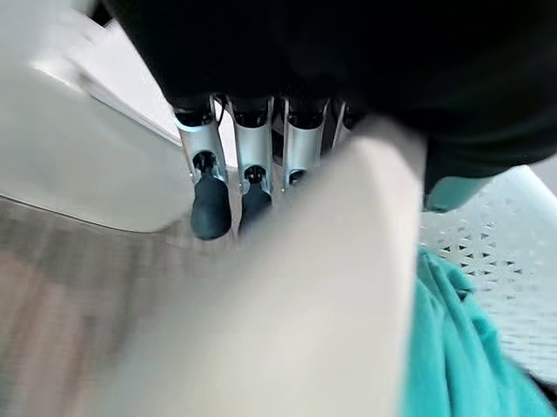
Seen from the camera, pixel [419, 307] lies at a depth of 9.6 cm.
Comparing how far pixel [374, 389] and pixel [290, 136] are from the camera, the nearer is pixel [374, 389].
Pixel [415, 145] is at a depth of 7.4 cm.
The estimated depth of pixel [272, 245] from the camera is 6.1 cm.
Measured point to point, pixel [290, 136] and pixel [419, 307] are 7.9 cm apart.
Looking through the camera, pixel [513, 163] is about 7.1 cm away.
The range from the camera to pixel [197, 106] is 9.4 cm.
